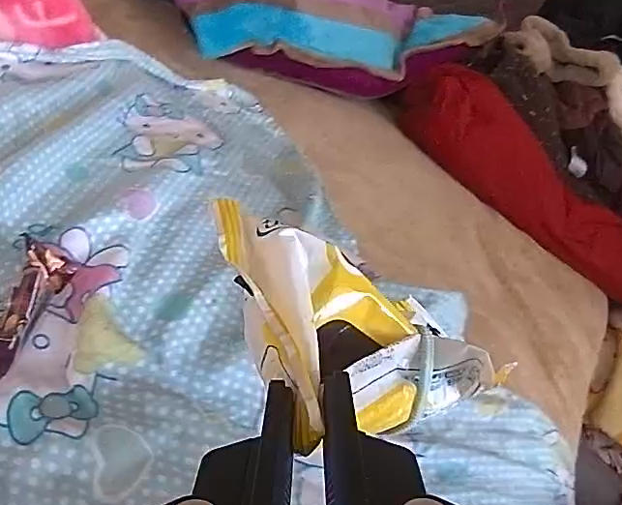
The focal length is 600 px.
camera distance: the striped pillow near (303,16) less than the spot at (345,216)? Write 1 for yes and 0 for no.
0

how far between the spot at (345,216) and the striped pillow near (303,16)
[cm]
Around 29.6 cm.

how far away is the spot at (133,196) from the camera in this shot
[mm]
Close to 333 mm.

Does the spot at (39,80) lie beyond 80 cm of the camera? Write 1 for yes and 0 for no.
0

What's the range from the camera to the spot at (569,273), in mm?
I'd estimate 829 mm.

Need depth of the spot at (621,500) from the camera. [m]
Close to 0.814 m.

